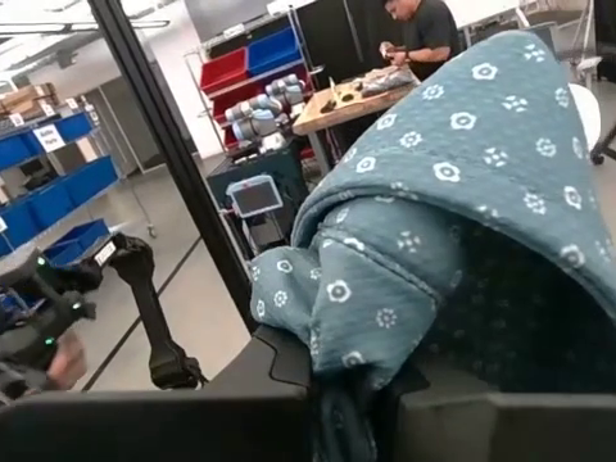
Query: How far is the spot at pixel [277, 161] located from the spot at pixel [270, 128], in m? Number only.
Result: 0.22
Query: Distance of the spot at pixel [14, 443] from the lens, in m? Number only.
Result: 0.03
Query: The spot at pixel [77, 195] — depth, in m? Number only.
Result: 3.87
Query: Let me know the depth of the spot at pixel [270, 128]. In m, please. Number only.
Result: 2.59
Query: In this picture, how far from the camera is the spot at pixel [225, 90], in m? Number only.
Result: 3.99
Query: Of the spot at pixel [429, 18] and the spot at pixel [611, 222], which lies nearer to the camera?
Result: spot at pixel [611, 222]
